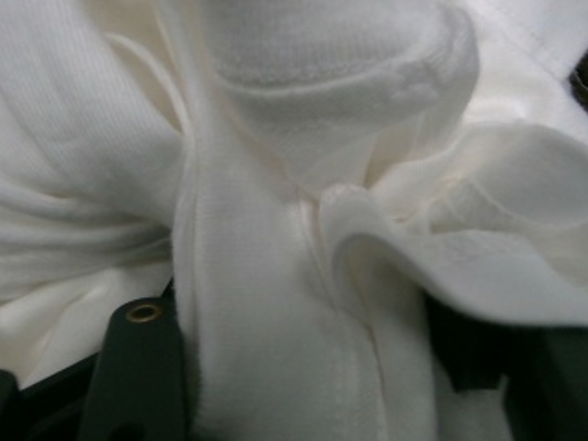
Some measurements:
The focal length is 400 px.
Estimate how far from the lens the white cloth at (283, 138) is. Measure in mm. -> 79 millimeters
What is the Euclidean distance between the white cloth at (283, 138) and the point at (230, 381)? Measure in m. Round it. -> 0.05 meters
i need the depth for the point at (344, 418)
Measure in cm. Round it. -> 7 centimeters
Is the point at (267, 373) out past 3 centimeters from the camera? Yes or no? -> Yes
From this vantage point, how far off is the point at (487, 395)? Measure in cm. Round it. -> 7 centimeters
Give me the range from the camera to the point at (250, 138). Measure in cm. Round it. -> 8 centimeters
